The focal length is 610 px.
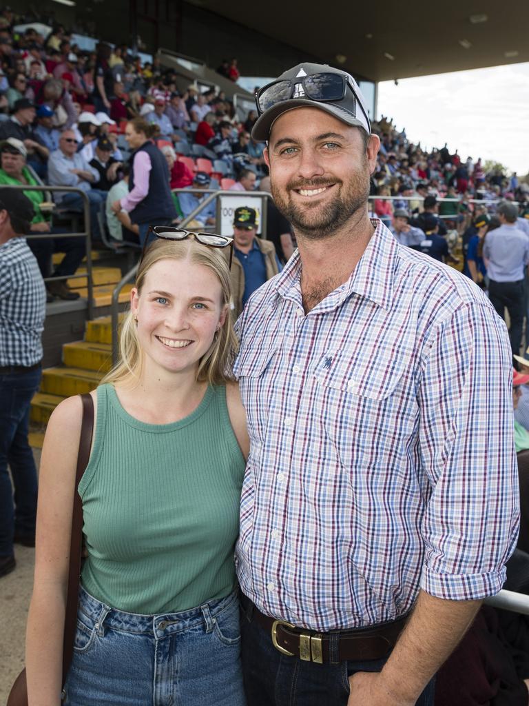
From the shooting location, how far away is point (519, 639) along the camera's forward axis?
2.06 m

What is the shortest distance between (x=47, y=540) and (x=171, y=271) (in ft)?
2.44

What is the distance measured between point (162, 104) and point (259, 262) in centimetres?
931

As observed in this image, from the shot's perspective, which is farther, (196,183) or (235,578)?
(196,183)

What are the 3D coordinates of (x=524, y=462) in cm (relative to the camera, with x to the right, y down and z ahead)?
(102, 43, 238)

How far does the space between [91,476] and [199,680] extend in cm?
57

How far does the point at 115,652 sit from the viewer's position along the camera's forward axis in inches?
58.0

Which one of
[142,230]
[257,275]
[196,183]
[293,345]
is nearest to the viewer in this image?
[293,345]

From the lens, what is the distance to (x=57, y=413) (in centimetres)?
151

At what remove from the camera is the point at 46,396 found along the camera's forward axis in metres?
5.95

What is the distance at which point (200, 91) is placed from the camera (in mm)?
18203

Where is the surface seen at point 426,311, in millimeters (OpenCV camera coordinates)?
(343, -87, 1294)

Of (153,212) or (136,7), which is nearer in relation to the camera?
(153,212)

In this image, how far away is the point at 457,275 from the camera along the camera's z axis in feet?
4.38

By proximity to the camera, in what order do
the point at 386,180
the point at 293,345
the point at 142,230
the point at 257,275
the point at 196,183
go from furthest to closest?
the point at 386,180
the point at 196,183
the point at 142,230
the point at 257,275
the point at 293,345

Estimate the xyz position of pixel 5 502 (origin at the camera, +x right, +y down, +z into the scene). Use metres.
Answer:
(-1.51, 0.87, 3.56)

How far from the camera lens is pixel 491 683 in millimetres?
1795

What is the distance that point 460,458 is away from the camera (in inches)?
47.4

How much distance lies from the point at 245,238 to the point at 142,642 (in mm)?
4305

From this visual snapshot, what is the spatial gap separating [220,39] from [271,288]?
23821 millimetres

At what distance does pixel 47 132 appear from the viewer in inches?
350

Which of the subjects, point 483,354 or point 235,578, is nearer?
point 483,354

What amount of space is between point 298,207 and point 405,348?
474 millimetres
